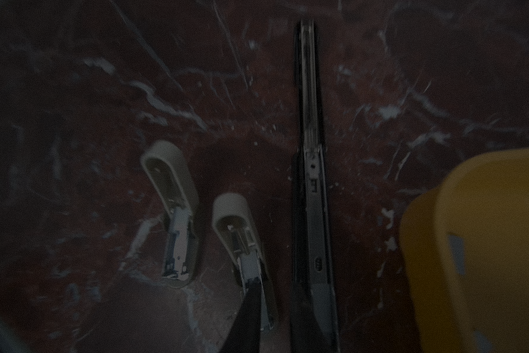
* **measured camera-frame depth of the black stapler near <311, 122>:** 18.0cm.
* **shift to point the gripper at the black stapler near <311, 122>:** Right 3.7cm and up 4.8cm.
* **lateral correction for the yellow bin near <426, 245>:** Right 9.8cm.
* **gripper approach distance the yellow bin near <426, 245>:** 3.2cm.
